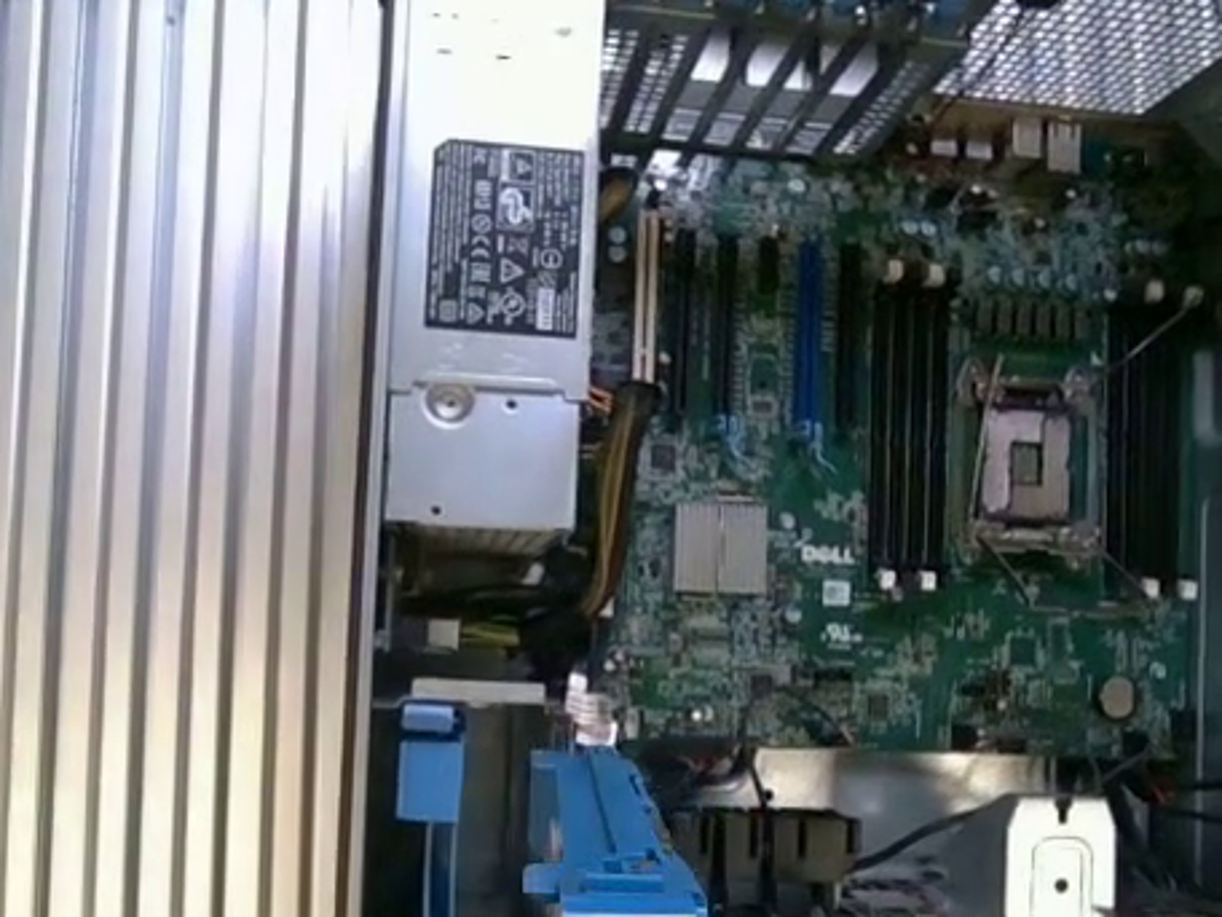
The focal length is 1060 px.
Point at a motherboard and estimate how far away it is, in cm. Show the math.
Location: (909, 524)
Endpoints: (896, 162), (896, 749)
Apparent span = 749 - 162 = 587 px
Real span ~ 29.1 cm
Depth = focal length * real span / apparent span = 1060 * 29.1 / 587 = 52.5 cm
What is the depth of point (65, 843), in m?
0.494
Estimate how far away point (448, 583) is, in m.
0.415
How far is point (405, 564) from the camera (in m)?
0.381
